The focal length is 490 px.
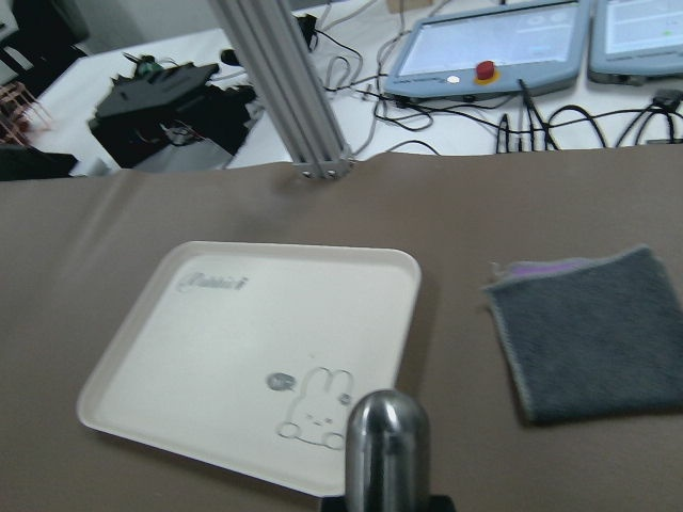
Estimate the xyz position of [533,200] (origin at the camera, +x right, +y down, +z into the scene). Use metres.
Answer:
(0.178, -0.051, 0.462)

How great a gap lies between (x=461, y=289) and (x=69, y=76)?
5.021 ft

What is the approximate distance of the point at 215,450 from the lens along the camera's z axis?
40.6cm

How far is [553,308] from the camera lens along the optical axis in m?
0.375

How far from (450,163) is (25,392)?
0.521 m

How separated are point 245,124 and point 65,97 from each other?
78.2cm

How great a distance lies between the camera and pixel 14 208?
0.820 meters

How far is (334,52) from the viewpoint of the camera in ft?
3.340

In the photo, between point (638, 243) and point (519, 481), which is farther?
point (638, 243)

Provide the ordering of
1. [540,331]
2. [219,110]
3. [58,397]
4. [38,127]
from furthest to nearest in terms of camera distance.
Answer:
[38,127] → [219,110] → [58,397] → [540,331]

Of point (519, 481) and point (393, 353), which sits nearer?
point (519, 481)

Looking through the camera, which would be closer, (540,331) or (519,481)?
(519,481)

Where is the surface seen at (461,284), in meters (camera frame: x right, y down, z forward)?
(0.103, 0.026, 0.429)

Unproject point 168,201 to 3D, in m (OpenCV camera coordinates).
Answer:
(-0.239, -0.073, 0.675)

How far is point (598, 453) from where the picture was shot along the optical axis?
31.4 cm

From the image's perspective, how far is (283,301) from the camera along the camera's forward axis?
1.597 feet

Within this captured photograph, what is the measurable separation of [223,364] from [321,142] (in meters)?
0.259

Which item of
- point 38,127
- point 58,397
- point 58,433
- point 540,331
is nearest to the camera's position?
point 540,331

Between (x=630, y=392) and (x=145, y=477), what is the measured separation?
37.7 centimetres

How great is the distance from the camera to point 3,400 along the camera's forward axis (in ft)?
1.750

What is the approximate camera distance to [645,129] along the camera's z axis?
1.787ft

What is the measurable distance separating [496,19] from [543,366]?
690 millimetres

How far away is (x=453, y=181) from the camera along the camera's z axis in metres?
0.512
